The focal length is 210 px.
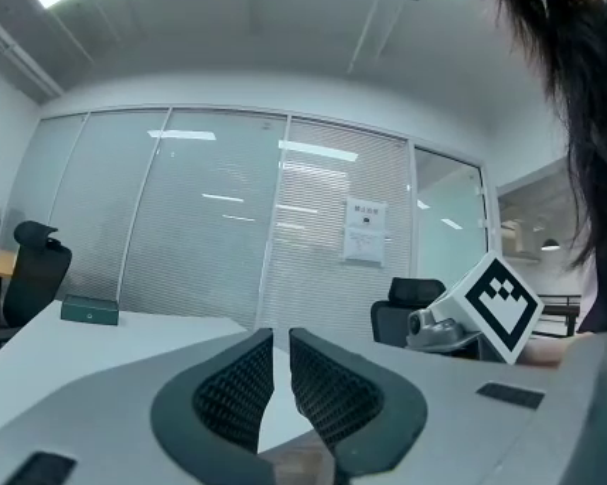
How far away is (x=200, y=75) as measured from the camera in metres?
1.53

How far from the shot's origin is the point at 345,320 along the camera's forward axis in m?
1.46

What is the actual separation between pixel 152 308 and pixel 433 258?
2.20m

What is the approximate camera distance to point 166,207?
138.3cm

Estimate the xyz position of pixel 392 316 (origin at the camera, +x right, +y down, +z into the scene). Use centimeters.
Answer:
(50.9, 41.9, 116.8)

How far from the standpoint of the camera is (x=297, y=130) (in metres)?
1.59

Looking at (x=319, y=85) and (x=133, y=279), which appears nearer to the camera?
(x=133, y=279)

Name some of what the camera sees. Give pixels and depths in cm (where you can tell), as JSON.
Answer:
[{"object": "green box", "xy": [89, 311], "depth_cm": 59.0}, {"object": "counter", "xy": [65, 354]}]

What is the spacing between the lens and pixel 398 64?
1.74 metres

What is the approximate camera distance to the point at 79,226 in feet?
4.08

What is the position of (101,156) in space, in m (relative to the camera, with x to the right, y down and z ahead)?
(-1.810, -0.763, 1.335)

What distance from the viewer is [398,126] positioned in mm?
1745

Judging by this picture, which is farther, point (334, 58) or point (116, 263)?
point (334, 58)

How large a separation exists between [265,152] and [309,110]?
56.3 centimetres

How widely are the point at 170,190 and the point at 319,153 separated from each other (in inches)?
46.86

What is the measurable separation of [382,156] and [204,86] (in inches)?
67.30

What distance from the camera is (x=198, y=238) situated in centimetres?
139.3
